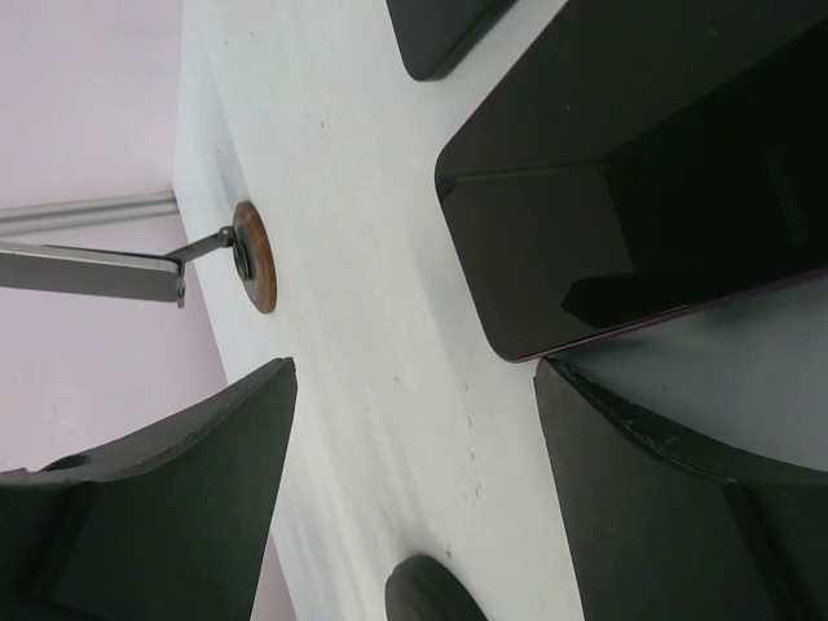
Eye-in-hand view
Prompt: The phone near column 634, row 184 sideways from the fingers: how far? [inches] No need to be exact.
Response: Right by 2 inches

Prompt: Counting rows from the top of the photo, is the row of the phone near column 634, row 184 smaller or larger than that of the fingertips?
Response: Smaller

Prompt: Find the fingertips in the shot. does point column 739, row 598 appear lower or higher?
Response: Lower

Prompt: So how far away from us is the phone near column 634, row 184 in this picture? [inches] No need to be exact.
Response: About 4 inches

